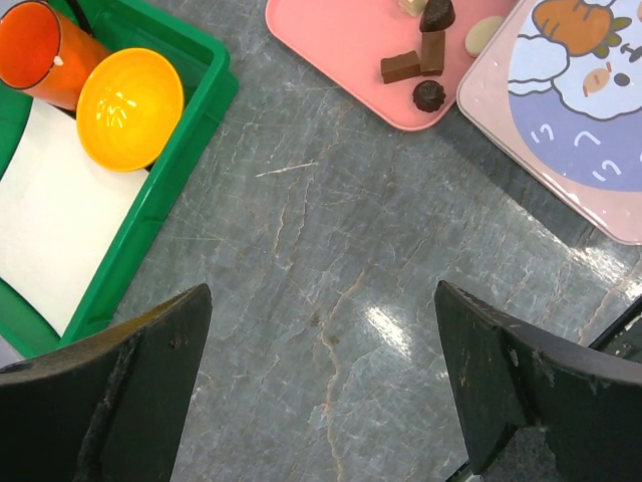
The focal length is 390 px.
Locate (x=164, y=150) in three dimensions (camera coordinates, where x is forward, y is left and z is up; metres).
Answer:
(0.366, 0.152, 0.086)

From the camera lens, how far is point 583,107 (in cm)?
28.2

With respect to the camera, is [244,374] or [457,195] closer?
[457,195]

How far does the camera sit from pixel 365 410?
1.216 feet

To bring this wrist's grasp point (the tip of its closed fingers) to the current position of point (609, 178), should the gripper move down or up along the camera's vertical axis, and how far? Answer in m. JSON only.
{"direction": "up", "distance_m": 0.064}

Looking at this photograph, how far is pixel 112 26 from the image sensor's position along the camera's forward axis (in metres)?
0.45

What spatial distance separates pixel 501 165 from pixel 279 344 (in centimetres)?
27.0

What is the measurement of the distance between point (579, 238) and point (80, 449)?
0.37 m

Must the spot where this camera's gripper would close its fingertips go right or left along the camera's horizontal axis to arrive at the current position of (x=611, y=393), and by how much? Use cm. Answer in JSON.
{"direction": "right", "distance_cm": 4.3}

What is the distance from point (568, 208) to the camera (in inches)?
13.25

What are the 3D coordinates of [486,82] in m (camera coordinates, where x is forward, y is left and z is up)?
(0.303, -0.124, 0.124)

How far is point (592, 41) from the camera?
0.912 feet

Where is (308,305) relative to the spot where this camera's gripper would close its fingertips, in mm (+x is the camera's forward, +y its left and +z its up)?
(240, 16, -44)

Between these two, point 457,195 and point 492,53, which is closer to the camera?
point 492,53

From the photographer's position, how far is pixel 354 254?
0.38m

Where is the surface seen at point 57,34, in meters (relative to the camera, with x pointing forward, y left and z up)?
(0.397, 0.275, 0.212)

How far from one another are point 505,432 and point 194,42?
402mm

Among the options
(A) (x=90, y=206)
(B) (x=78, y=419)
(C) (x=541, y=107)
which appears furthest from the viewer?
(A) (x=90, y=206)

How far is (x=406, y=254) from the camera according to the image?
0.37 meters

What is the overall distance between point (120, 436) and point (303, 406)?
0.32 metres

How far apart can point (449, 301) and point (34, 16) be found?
0.49 m

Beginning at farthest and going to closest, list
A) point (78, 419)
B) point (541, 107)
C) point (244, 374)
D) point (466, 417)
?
point (244, 374) → point (541, 107) → point (466, 417) → point (78, 419)

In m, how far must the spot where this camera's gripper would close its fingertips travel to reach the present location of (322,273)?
0.24

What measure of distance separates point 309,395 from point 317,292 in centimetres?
10.0

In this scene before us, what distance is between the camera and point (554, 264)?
0.34 metres

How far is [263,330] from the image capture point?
0.40m

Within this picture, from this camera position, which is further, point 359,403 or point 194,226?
point 194,226
